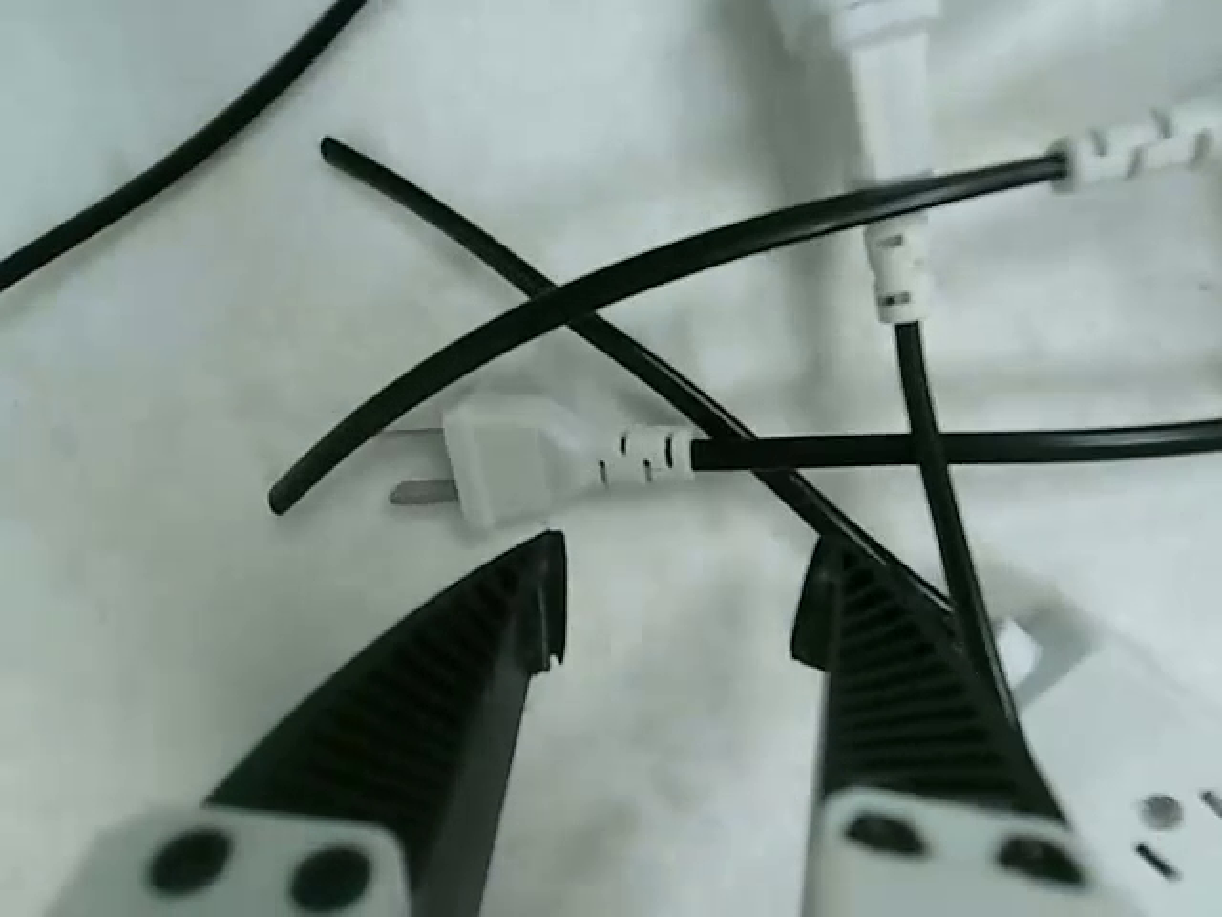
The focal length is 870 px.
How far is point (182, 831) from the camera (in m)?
0.074
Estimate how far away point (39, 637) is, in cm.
19.2
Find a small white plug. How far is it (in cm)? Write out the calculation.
Pixel: (524, 453)
Edge pixels: (448, 457), (692, 477)
Apparent span = √((692 − 448)² + (477 − 457)²) = 245 px
Actual span ≈ 4.3 cm
Distance = focal length × actual span ÷ apparent span = 870 × 4.3 ÷ 245 = 15.3 cm
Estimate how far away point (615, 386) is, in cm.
14.9
